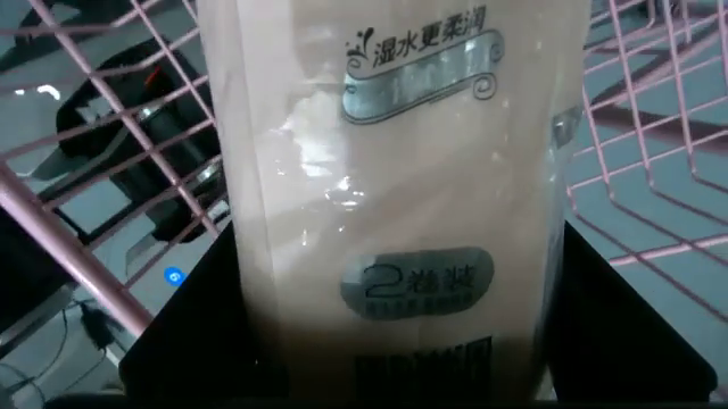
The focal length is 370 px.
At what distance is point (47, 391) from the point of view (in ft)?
3.212

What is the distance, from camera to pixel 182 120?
0.668m

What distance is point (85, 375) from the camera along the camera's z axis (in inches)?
40.56

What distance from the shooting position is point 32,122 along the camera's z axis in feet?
2.131

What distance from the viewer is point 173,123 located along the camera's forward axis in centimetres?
66.8
